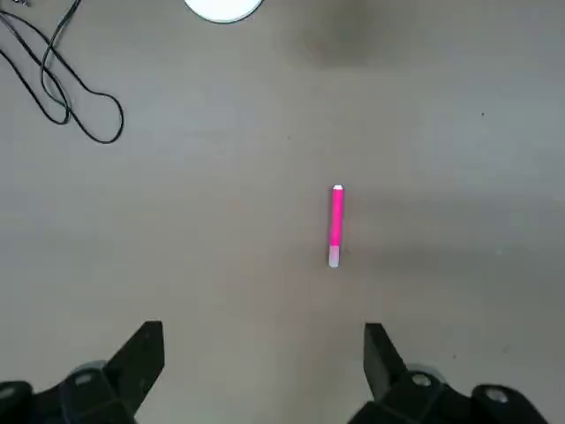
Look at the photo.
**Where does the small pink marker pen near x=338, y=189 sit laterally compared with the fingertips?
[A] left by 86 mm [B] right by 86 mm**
[B]

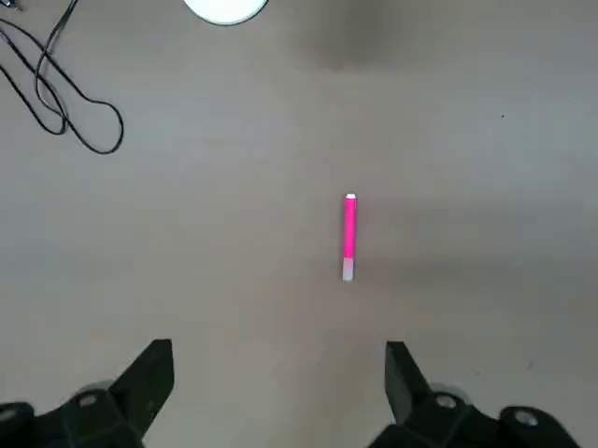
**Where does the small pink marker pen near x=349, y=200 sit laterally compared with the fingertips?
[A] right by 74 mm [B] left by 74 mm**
[A]

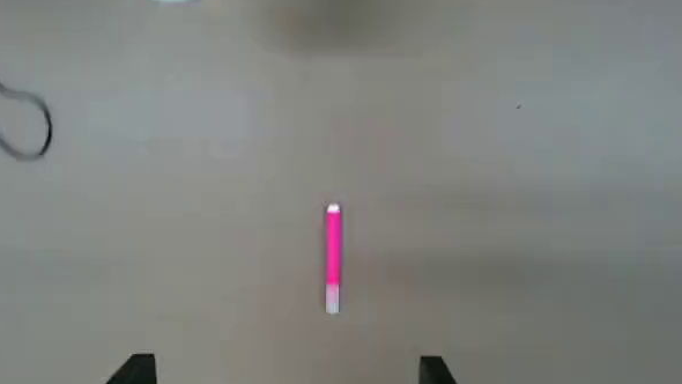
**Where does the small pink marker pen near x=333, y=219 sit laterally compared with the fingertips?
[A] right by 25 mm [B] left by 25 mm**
[A]

